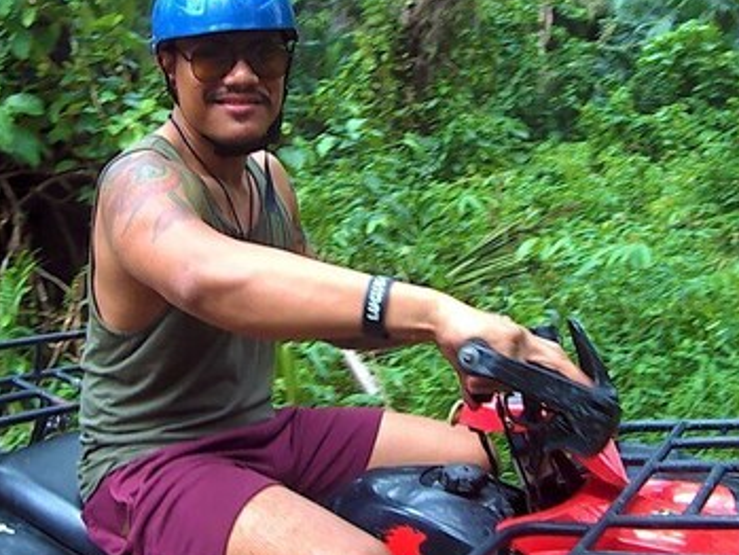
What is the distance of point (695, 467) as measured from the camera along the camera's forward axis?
2703 mm

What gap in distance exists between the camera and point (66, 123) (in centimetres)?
645

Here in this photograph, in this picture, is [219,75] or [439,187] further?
[439,187]

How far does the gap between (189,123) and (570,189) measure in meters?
6.40

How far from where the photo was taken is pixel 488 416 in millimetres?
2498

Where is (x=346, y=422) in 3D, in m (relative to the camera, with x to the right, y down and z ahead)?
(-0.05, 0.32, 3.07)

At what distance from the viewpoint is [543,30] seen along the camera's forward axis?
66.2ft

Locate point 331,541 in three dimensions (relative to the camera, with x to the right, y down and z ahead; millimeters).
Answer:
(-65, 454, 2398)

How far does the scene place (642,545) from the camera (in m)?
2.36

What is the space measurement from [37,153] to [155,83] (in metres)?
0.77

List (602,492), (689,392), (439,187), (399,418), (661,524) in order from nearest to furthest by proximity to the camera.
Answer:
(661,524), (602,492), (399,418), (689,392), (439,187)

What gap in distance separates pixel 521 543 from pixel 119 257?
896mm

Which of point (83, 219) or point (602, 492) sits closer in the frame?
point (602, 492)

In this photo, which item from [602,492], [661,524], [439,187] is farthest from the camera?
[439,187]

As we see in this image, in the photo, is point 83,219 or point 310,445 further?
point 83,219

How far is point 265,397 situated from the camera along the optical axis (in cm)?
295

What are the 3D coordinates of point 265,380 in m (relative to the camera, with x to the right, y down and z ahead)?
(-0.22, 0.22, 2.94)

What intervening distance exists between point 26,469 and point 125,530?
17.6 inches

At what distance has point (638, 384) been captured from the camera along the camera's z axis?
553 cm

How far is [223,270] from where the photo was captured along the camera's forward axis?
2348mm

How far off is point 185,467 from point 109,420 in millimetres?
234

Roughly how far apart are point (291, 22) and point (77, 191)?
13.9ft

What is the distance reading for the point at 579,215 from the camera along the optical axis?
26.5 feet
